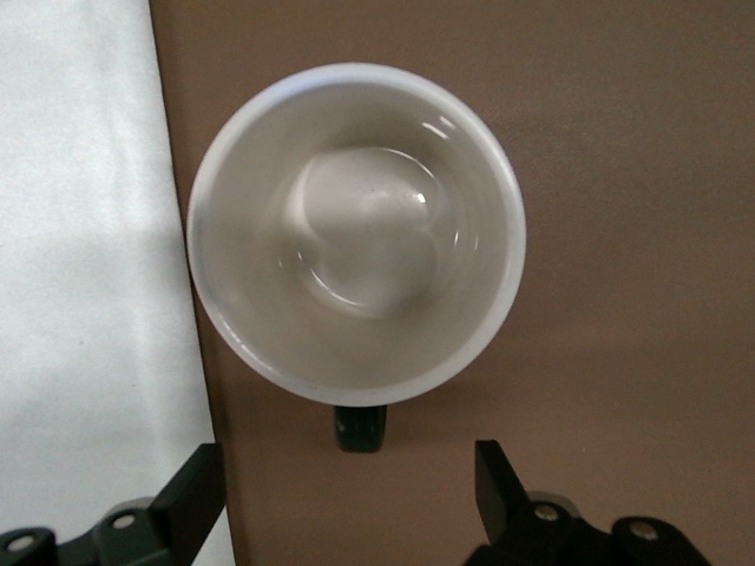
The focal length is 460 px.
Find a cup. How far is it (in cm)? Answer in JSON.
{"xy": [358, 236], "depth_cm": 20.8}
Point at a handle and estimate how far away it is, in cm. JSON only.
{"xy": [360, 425], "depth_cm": 17.1}
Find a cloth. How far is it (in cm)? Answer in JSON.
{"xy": [106, 412], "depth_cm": 23.6}
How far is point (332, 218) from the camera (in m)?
0.206
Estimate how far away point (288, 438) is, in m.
0.234
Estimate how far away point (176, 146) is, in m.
0.211
